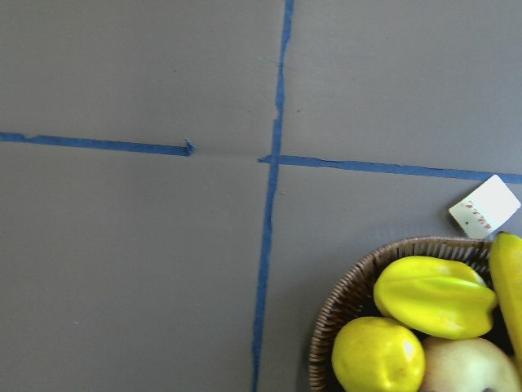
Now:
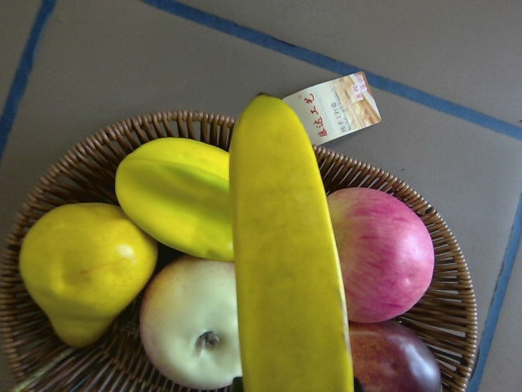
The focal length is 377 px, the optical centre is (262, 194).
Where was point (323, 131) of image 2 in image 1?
[487, 225]
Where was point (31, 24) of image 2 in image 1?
[264, 201]
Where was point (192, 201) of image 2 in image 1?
[444, 303]
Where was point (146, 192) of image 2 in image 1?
[412, 303]
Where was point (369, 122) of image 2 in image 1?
[514, 210]
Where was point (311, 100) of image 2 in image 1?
[471, 205]
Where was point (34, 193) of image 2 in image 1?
[321, 321]
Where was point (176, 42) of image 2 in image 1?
[362, 188]
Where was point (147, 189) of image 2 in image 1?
[412, 302]
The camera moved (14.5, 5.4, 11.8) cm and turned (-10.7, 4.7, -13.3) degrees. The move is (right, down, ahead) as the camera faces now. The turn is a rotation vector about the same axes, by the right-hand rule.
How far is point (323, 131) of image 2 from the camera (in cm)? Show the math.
In image 1: (487, 225)
Lens distortion: small
With the camera's turn undone = (487, 225) rotated by (10.7, -4.7, 13.3) degrees = (441, 200)
Shift in x = 441 - 323 = 118 px
Pixels from centre = 441 - 262 = 179 px
Depth = (focal length * move right - pixels from centre * move ahead) / shift = (377 * 14.5 - 179 * 11.8) / 118 = (5466.5 - 2112.2) / 118 = 3354.3 / 118 = 28.4 cm
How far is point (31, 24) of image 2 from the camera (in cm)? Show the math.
In image 1: (264, 201)
Lens distortion: small
With the camera's turn undone = (264, 201) rotated by (10.7, -4.7, 13.3) degrees = (240, 127)
Shift in x = 240 - 31 = 209 px
Pixels from centre = 240 - 262 = -22 px
Depth = (focal length * move right - pixels from centre * move ahead) / shift = (377 * 14.5 - (-22) * 11.8) / 209 = (5466.5 - (-259.6)) / 209 = 5726.1 / 209 = 27.4 cm
